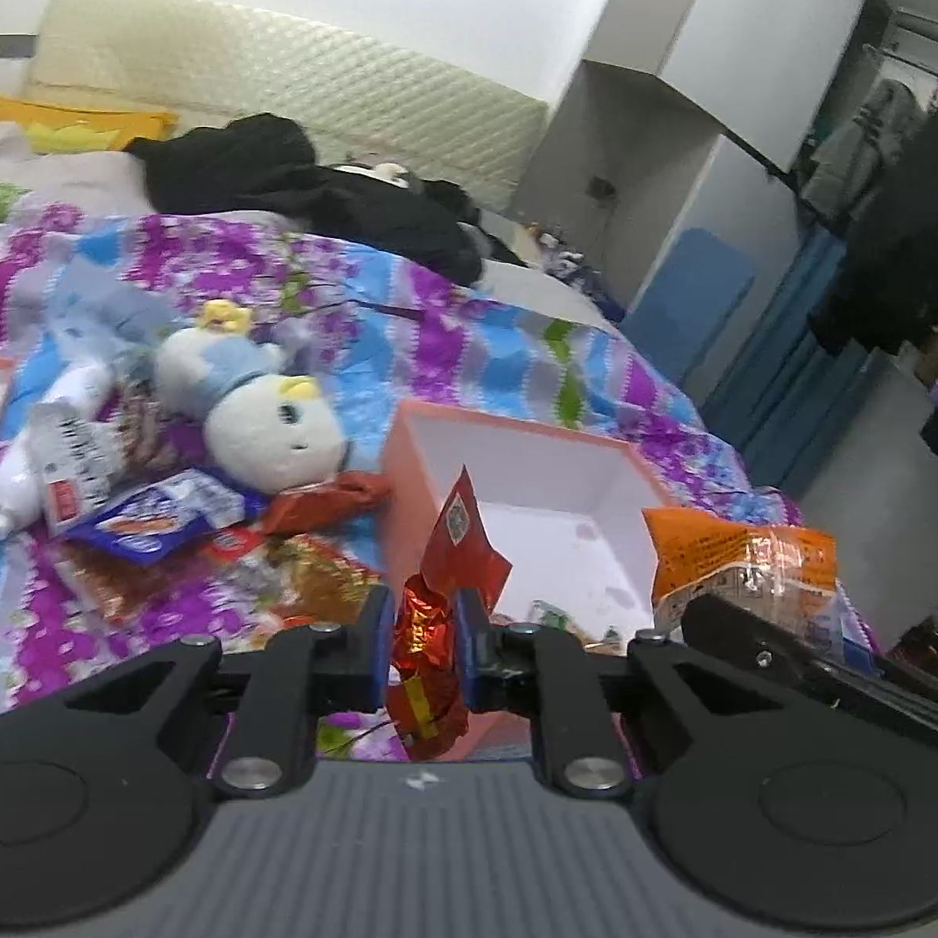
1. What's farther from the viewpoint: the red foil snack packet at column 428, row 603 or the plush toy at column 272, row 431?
plush toy
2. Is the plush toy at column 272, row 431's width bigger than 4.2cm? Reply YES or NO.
YES
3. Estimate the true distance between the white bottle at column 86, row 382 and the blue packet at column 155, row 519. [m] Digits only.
0.186
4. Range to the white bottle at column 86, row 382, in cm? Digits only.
51.5
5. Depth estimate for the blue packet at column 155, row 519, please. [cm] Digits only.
45.0
